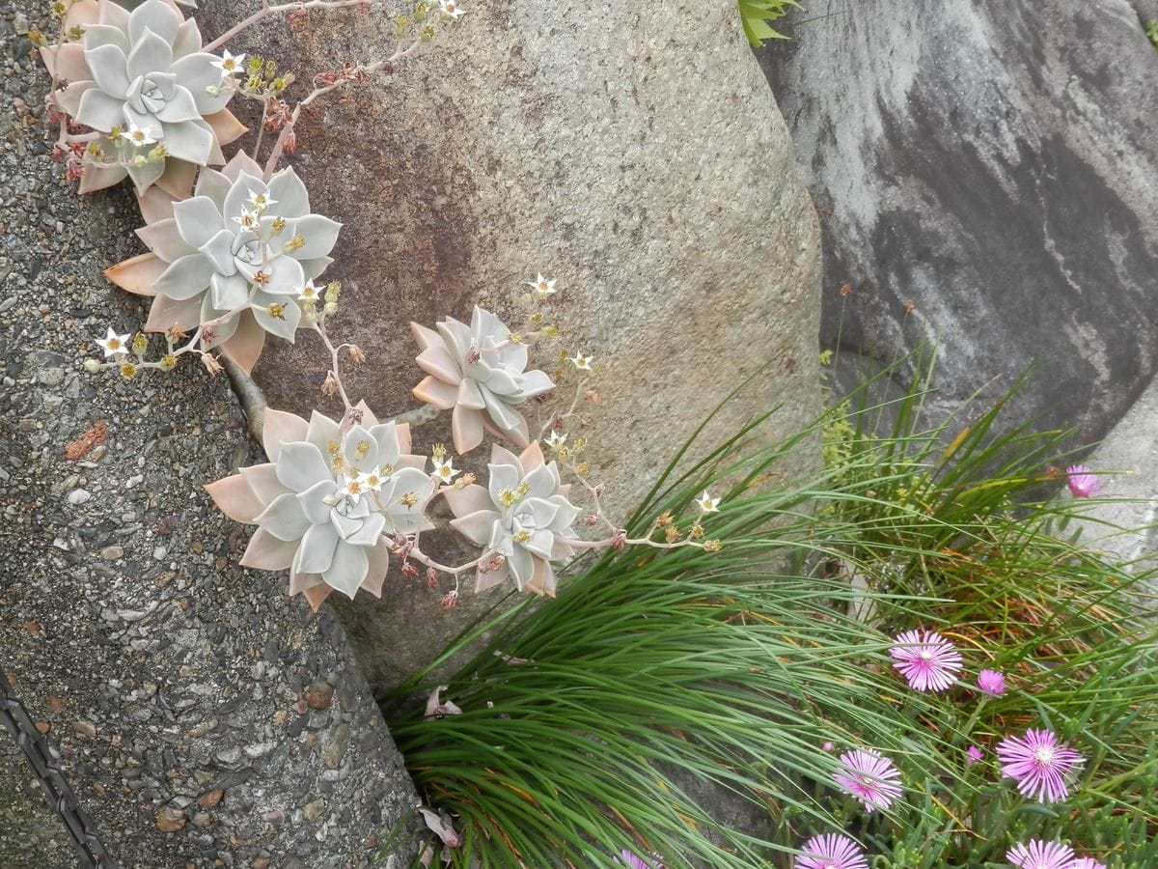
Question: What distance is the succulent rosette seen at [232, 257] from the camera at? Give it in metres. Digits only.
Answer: 0.688

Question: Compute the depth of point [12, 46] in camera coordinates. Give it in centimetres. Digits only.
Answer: 65.4

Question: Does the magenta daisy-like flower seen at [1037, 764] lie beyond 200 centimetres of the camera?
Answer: Nope

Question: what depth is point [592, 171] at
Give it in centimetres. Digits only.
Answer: 81.9

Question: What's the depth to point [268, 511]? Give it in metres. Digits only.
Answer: 0.684

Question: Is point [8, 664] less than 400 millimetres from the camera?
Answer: Nope

